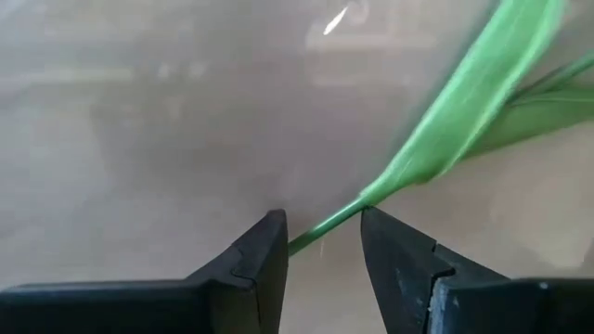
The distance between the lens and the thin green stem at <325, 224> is 11.3 centimeters.
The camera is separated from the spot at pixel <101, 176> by 9.4 centimeters.
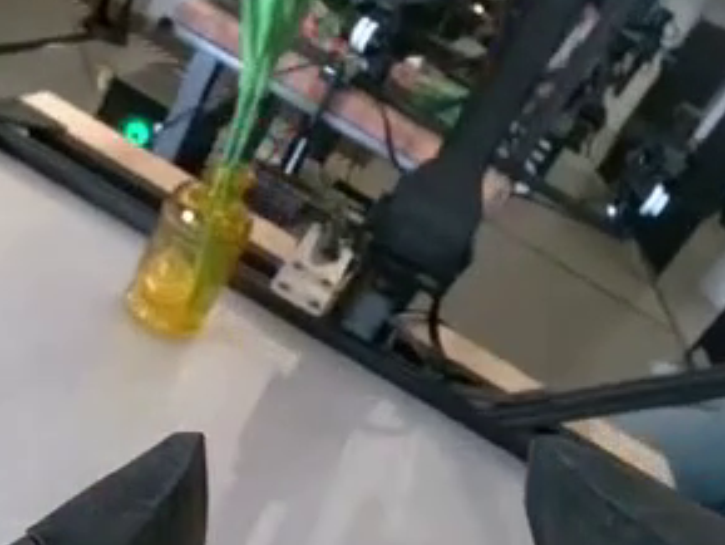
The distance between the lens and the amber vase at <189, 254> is 55.4 centimeters.
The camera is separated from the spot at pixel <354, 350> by 67.8 centimeters.
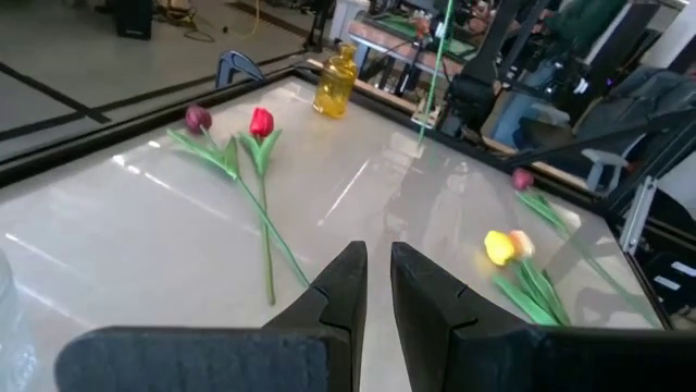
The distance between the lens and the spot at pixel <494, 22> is 68.9 centimeters.
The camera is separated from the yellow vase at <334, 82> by 64.0 centimeters.
